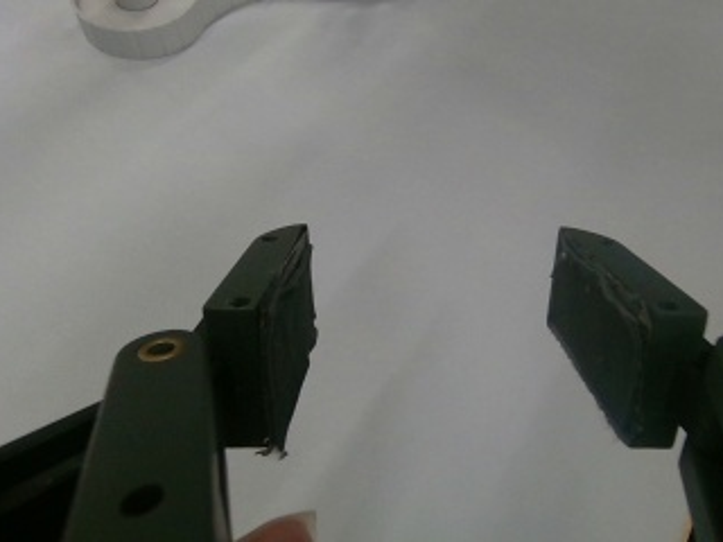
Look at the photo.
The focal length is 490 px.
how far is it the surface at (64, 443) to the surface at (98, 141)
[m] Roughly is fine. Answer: about 0.18m
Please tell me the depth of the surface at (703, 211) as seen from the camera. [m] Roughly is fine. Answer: about 0.22m
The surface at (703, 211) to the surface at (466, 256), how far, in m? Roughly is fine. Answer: about 0.12m
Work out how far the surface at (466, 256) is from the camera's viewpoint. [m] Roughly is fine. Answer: about 0.20m
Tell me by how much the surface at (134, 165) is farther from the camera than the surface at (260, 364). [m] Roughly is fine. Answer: about 0.14m
